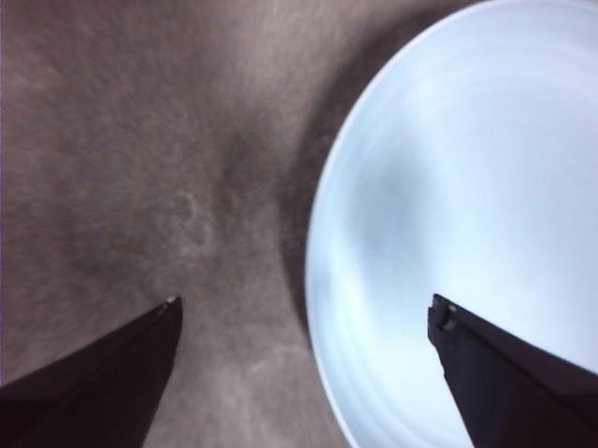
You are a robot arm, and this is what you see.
- Is the plate at (467,187) or the spot at pixel (505,415) the nearer one?
- The spot at pixel (505,415).
- How far does the plate at (467,187) sit from the spot at pixel (311,67)?
- 3.1 inches.
- How far off is the spot at pixel (476,151) from whoever took this picture?
- 6.8 inches.
- the depth at the spot at pixel (35,315)?
- 5.5 inches.
- What's the camera's distance to the spot at pixel (218,432)?
- 6.0 inches.
- Range to the spot at pixel (311,67)?
- 6.4 inches.
- What distance separates the spot at pixel (477,277) from the camera?
- 6.8 inches.
